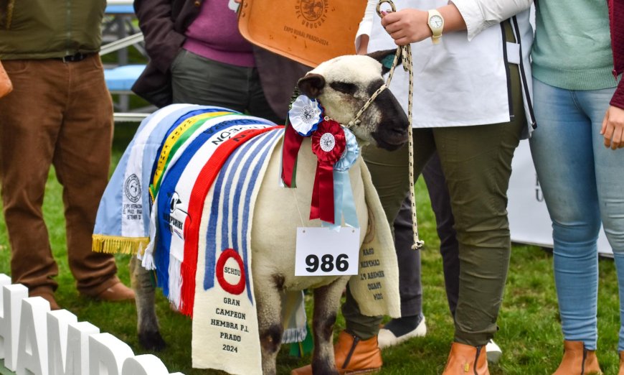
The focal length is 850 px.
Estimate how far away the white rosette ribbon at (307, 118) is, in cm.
309.4
